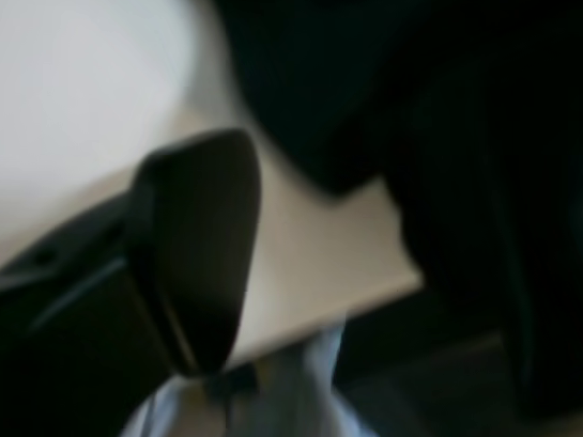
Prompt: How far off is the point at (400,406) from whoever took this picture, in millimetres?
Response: 587 millimetres

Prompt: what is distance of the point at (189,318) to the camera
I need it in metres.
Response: 0.091 metres

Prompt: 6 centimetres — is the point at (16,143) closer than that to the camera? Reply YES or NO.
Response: NO

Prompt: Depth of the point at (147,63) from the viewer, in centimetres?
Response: 12.4 centimetres

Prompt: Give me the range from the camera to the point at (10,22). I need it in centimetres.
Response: 13.1 centimetres

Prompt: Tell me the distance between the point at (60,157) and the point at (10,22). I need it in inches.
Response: 1.2 inches

